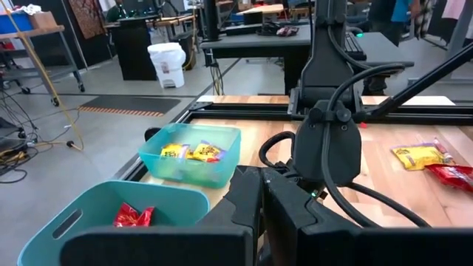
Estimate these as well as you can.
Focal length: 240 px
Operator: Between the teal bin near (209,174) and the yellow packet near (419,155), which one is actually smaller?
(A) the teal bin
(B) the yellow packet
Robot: (B)
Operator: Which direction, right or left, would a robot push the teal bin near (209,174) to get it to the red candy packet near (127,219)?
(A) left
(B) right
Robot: (A)
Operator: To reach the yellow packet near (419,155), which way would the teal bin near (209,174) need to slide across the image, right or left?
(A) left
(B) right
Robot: (B)
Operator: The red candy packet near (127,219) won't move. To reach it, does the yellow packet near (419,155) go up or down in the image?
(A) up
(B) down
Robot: (B)
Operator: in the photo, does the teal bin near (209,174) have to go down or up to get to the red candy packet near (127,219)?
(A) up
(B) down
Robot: (B)
